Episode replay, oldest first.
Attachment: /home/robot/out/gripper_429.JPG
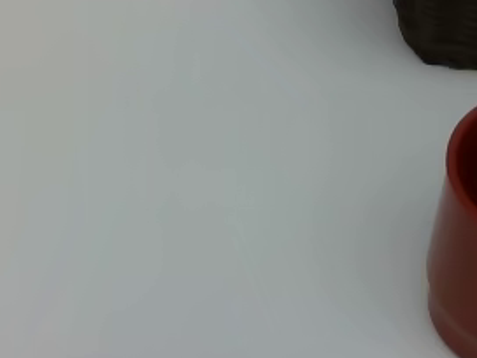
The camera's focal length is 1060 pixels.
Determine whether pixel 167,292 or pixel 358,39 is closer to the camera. Going with pixel 167,292.
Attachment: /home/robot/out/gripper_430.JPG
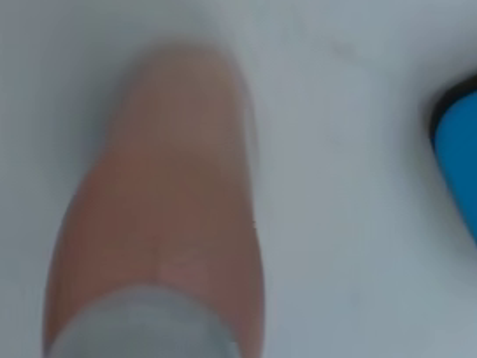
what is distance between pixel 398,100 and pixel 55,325 Roughly 11.3 cm.
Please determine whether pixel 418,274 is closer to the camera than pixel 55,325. No
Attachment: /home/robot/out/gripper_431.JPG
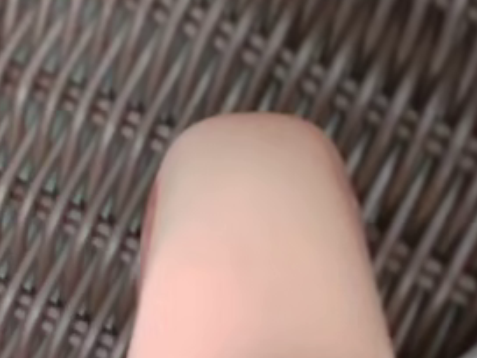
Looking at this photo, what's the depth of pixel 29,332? It's 19.3 cm away.
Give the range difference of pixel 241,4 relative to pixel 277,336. It's 7.1 cm deeper.
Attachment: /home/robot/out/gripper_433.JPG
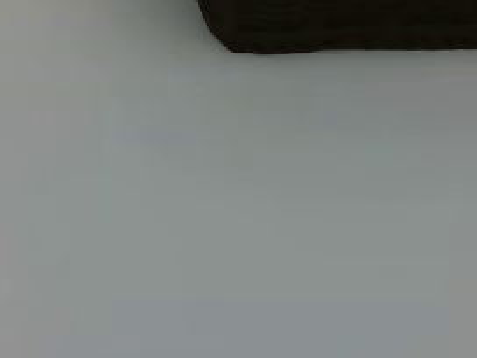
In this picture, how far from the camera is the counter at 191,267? Around 46.2 cm.
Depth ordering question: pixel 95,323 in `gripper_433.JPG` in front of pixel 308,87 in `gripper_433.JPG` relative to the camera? Yes
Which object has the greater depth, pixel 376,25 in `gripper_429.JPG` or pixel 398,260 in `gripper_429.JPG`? pixel 376,25 in `gripper_429.JPG`
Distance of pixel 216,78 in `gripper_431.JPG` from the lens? About 17.3 cm from the camera.
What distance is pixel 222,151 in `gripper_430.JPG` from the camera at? It's roughly 18.1 cm from the lens.
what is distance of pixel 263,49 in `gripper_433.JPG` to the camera It's 54.6 cm away.
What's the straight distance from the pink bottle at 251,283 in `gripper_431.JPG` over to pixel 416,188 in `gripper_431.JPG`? Approximately 6.6 cm.
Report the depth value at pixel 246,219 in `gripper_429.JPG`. Looks like 45.6 cm.
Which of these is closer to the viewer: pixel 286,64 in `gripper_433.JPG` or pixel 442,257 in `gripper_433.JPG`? The closer one is pixel 442,257 in `gripper_433.JPG`.
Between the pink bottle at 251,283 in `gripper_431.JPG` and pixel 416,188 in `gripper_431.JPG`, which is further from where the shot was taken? I think pixel 416,188 in `gripper_431.JPG`.
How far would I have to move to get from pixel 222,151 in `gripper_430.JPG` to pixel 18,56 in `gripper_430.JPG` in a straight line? Estimated: 6.7 cm.
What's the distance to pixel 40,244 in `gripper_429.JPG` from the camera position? Close to 44.3 cm.
